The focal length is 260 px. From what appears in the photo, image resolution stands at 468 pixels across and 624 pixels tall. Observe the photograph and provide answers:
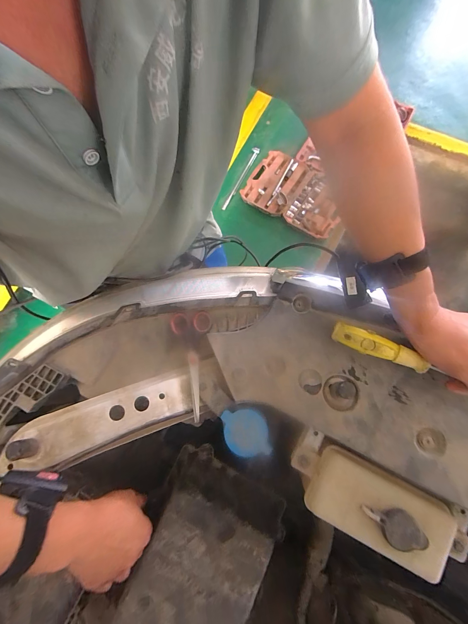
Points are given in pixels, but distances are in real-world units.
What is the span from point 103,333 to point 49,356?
0.079m

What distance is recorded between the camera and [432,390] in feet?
1.097

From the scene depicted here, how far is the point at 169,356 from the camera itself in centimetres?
37.9

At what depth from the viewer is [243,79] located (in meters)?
0.227

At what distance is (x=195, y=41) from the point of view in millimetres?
182

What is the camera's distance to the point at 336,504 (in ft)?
1.084

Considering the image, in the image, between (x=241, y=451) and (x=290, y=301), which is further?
(x=290, y=301)

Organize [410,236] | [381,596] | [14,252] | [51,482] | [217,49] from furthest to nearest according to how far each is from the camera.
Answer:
[381,596] > [51,482] > [410,236] > [14,252] > [217,49]

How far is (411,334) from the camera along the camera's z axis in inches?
12.56

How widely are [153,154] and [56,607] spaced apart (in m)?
0.542

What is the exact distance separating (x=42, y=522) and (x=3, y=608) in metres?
0.216

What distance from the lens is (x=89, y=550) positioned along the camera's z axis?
0.957 feet

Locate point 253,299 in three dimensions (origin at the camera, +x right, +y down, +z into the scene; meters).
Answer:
(0.029, -0.019, 0.390)

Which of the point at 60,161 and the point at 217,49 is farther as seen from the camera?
the point at 217,49

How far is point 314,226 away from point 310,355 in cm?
128.9

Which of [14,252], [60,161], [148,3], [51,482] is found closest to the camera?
[148,3]

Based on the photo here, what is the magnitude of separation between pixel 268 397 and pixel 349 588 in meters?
0.426

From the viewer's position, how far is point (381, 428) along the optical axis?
32.9 cm

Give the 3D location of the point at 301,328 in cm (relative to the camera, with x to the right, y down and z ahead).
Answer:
(9.6, 2.4, 36.6)

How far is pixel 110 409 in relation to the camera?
342mm

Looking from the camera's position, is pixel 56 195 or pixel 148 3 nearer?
pixel 148 3

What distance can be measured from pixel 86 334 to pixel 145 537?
11.07 inches

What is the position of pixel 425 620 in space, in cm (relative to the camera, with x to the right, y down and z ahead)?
(30.1, 48.5, 40.5)
